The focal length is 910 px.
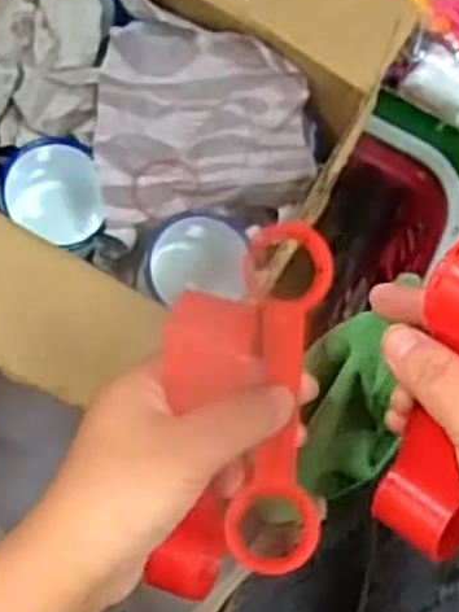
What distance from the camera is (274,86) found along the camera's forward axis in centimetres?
64.4

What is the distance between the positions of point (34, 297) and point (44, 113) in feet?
0.46

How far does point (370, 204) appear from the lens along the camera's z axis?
0.81m

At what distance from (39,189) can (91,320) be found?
0.17 metres

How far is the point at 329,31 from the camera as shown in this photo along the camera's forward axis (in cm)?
61.7

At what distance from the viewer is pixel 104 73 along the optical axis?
0.64 metres

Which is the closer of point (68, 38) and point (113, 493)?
point (113, 493)

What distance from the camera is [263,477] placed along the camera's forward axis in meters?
0.37

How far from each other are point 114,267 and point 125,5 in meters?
0.18

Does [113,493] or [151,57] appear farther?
[151,57]

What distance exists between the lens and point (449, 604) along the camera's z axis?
48.2 centimetres

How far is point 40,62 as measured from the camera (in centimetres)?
63.9

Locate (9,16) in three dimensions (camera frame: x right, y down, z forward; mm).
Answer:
(-149, -192, 642)

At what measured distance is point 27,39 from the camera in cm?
64.2

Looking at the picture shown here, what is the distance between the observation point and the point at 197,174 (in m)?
0.62

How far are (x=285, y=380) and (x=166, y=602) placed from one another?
1.838 feet

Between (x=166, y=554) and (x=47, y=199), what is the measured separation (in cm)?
36.7

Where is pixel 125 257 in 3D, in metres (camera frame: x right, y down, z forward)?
(-0.077, -0.034, 0.674)

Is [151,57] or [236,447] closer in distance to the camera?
[236,447]

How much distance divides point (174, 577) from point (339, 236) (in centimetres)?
48.5

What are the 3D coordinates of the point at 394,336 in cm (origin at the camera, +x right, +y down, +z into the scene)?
(6.5, 1.3, 36.8)
